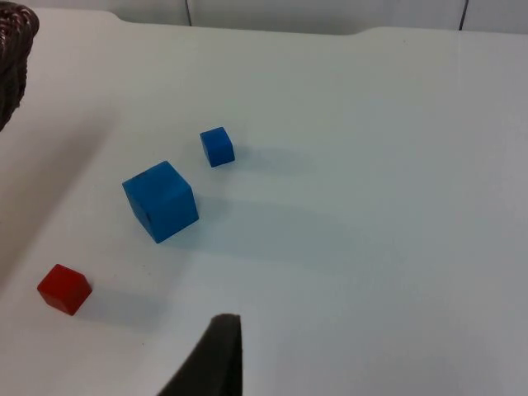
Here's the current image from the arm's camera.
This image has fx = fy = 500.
From this photo, how wide is the small blue cube @ (216, 146)? Use a full sentence.

The small blue cube @ (216, 146) has a width of 3.0 cm.

Edge to edge, how wide is the red cube @ (63, 289)? Use a full sentence.

Side to side, the width of the red cube @ (63, 289) is about 4.0 cm.

i need the depth for the small blue cube @ (216, 146)
Use a full sentence.

Along the camera's viewing axis, the small blue cube @ (216, 146) is 54.5 cm out.

dist the small blue cube @ (216, 146) to the red cube @ (63, 289)? Use a full sentence.

The distance separating the small blue cube @ (216, 146) and the red cube @ (63, 289) is roughly 21.3 cm.

